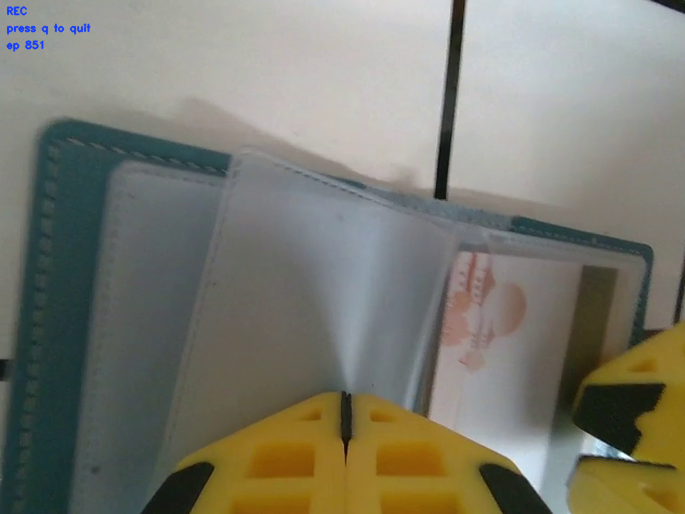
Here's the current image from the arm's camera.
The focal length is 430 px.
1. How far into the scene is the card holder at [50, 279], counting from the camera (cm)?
7.3 cm.
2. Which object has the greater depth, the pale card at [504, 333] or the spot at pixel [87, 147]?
The pale card at [504, 333].
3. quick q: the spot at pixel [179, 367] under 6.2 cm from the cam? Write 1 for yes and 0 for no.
0
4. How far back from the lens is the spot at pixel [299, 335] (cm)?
9.0 cm.
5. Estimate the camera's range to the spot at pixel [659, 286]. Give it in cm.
13.8 cm.
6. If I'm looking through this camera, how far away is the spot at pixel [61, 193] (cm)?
7.2 cm.
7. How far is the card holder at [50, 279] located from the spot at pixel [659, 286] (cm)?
16.7 cm.
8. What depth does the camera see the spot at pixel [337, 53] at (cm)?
9.0 cm.
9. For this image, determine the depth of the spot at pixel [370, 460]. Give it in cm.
6.6 cm.
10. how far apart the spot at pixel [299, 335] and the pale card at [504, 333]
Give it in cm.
4.8 cm.
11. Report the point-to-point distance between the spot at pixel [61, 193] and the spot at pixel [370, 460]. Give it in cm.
6.7 cm.
